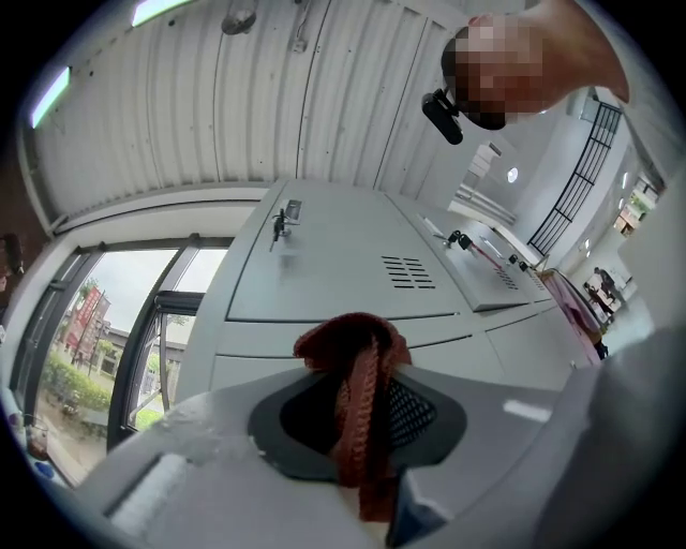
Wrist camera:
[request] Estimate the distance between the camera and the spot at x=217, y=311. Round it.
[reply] Its depth is about 12 centimeters.
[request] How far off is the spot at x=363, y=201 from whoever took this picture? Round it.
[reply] Depth: 38 centimeters.
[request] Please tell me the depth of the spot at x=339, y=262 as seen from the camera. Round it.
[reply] Approximately 20 centimeters.
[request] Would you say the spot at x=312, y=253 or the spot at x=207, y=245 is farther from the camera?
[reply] the spot at x=207, y=245
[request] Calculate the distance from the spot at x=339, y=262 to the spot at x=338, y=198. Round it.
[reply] Approximately 23 centimeters.
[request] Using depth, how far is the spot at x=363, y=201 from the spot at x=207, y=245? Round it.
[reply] Approximately 150 centimeters.
